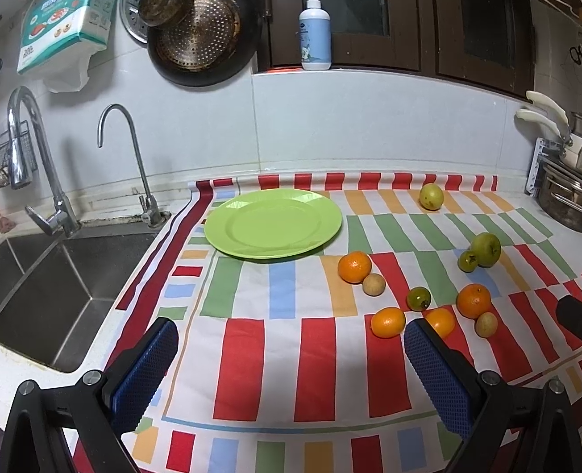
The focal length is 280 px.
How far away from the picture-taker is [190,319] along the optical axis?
28.5cm

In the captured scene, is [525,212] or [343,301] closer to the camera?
[343,301]

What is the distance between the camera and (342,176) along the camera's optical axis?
549 millimetres

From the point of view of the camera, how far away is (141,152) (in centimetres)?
53.8

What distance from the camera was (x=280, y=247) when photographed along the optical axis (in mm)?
390

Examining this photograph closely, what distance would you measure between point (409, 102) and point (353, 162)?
0.181 m

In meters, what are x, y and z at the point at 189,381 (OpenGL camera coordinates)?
(-0.096, -0.137, -0.221)

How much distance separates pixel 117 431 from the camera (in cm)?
5.1

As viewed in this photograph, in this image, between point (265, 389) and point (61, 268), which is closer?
point (265, 389)

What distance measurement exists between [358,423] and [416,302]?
0.477 feet

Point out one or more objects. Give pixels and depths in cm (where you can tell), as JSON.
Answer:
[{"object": "dark round frying pan", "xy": [205, 37], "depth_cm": 37.7}, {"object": "stainless steel sink", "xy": [48, 292]}, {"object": "blue label", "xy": [314, 33], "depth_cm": 41.9}]

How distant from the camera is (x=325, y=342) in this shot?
0.845ft

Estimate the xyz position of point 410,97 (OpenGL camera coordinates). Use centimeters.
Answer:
(24.7, 28.9, -47.7)

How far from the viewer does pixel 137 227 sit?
1.709ft

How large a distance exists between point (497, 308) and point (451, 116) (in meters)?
0.434

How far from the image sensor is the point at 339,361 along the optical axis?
0.237 metres

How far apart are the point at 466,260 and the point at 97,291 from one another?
32.11 inches
